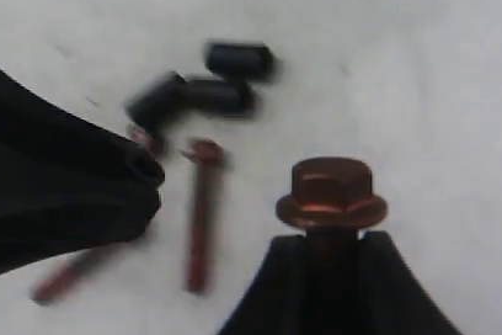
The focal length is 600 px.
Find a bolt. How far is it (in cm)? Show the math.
Location: (203, 153)
Edges: (204, 139), (204, 288)
Apparent span = 288 - 139 = 149 px
True span ~ 7.5 cm
Depth = focal length * true span / apparent span = 600 * 7.5 / 149 = 30.2 cm
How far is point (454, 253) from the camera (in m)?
0.274
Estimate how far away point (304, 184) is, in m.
0.105
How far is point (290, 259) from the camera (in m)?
0.104
